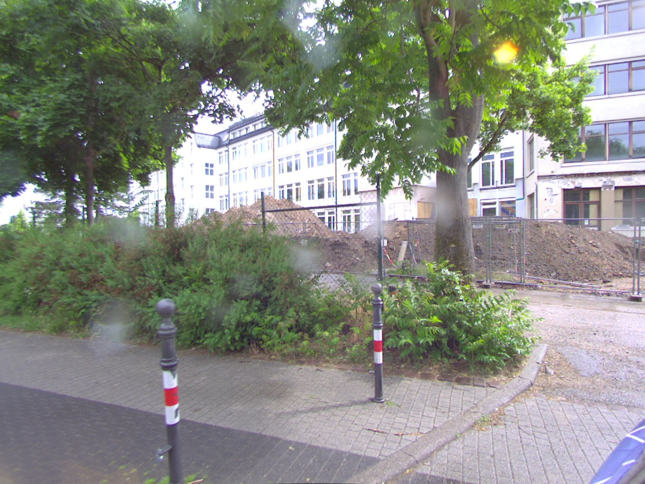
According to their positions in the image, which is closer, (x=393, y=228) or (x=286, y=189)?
(x=393, y=228)

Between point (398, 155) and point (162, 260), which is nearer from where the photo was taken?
point (398, 155)

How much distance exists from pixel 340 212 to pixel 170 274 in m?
43.7

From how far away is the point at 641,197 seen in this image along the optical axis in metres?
26.0

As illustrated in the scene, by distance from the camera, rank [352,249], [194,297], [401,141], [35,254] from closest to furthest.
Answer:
1. [401,141]
2. [194,297]
3. [35,254]
4. [352,249]

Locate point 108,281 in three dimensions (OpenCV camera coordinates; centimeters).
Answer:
(-330, 58, 614)

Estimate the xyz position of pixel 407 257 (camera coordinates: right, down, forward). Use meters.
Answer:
(1.11, 0.20, 5.26)

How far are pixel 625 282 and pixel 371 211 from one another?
29501 mm

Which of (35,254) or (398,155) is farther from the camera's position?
(35,254)

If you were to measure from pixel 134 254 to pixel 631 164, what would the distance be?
30573 millimetres

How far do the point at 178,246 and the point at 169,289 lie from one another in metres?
0.93

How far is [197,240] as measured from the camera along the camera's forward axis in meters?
6.10

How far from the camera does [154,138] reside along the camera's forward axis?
8160 mm

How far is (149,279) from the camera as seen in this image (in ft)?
18.9

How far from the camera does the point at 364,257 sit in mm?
16971

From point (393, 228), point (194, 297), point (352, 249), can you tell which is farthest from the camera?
point (393, 228)

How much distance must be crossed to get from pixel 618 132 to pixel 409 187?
35424 millimetres

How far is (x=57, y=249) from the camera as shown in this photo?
6.91 m

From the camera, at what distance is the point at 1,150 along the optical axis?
10022 millimetres

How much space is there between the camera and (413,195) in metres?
4.48

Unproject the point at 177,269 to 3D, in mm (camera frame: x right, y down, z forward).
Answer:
(-2134, 385, 5867)

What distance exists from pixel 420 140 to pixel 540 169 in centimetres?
2754

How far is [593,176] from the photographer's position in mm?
26736
